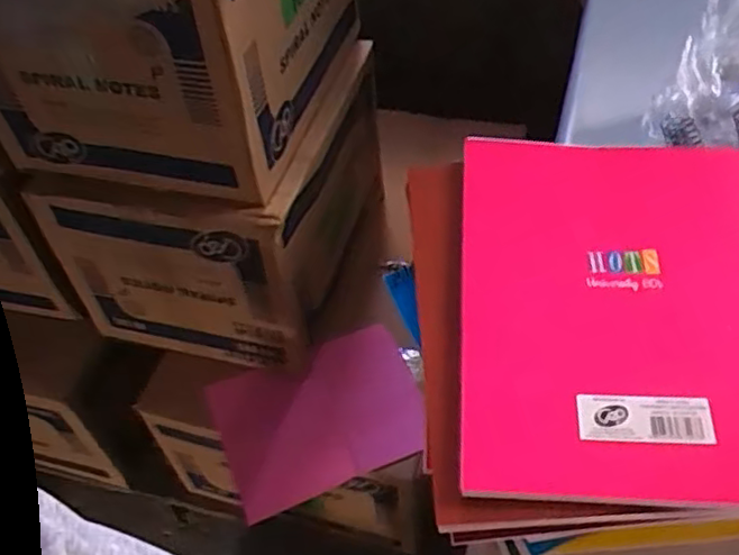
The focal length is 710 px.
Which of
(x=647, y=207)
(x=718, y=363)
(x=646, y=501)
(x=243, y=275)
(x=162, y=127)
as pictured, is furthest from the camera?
(x=243, y=275)

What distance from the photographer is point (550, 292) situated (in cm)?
44.2

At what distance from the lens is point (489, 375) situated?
0.413 meters

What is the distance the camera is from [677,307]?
43.2 cm

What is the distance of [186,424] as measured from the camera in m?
0.958

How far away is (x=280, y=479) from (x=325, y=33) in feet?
1.846

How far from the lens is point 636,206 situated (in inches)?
18.57

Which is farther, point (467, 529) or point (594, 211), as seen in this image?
point (594, 211)

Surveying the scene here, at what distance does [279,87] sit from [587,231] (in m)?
0.437

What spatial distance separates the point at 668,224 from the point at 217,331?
0.643m

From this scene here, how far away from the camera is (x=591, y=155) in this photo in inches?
19.66

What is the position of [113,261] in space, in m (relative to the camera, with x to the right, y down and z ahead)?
(-0.323, -0.021, 0.897)

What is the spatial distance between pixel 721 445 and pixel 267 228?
0.527m

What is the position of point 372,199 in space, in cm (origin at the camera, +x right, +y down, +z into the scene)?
(0.4, -12.4, 112.3)

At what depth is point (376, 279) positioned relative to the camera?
1182 millimetres

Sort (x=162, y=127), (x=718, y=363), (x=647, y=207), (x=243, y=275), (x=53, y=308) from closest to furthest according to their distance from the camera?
(x=718, y=363) → (x=647, y=207) → (x=162, y=127) → (x=243, y=275) → (x=53, y=308)

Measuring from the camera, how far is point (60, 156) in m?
0.826

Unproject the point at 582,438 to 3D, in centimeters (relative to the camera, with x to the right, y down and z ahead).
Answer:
(11.9, 9.0, 39.6)

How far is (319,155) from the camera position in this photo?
90.8 cm

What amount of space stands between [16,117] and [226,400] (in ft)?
1.410

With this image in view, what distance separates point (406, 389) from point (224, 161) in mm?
380

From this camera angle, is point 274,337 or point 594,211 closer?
point 594,211

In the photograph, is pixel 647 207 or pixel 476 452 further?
pixel 647 207
